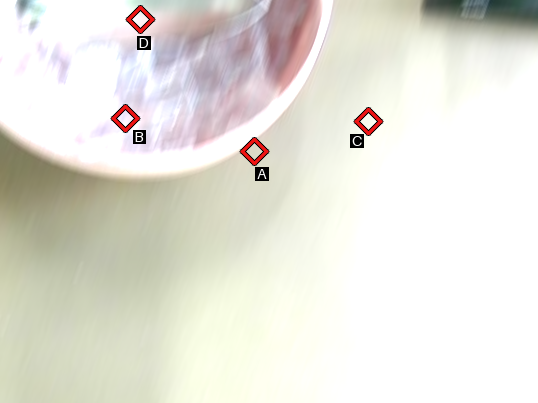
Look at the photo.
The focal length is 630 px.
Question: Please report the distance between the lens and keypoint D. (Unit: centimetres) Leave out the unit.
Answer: 33.9

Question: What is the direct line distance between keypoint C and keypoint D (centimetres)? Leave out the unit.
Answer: 16.5

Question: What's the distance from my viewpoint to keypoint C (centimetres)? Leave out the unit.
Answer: 42.6

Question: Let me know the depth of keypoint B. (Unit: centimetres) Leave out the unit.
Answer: 36.0

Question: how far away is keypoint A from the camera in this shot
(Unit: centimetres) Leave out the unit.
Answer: 41.6

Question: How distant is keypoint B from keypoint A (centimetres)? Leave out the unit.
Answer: 9.2

